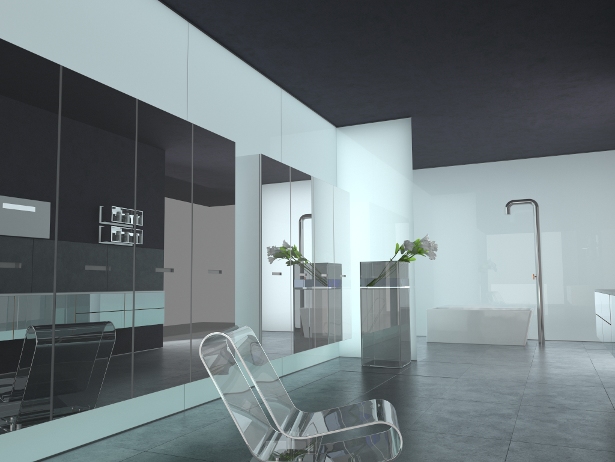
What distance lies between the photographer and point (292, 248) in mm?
6317

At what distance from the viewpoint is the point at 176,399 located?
4898 millimetres

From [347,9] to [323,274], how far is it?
334 cm

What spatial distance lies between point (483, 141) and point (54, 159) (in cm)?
829

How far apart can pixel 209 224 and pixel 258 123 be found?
2164 mm

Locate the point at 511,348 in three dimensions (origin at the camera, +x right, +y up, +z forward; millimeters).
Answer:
(3676, -1897, 9600)

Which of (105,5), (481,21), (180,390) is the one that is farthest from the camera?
(481,21)

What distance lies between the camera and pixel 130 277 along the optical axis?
153 inches

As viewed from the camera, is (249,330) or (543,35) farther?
(543,35)

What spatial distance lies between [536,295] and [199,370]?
309 inches

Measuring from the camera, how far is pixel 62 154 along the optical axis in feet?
11.1

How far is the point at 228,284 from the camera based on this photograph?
504cm

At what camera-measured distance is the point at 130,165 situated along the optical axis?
3.92 m

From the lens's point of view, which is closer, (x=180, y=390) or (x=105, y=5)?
(x=105, y=5)

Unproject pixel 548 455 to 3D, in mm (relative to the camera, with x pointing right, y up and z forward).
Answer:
(1634, -1441, 3618)

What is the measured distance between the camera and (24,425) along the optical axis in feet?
10.0

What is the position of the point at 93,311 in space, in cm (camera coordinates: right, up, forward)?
(-142, -46, 355)

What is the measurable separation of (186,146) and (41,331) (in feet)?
6.54

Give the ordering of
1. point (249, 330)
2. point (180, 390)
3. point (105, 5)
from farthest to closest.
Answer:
point (180, 390), point (105, 5), point (249, 330)

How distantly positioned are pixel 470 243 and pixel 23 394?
32.8 ft

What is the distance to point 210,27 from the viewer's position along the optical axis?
17.8 feet

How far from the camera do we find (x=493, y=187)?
11.5 meters

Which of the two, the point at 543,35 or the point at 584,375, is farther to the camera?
the point at 584,375
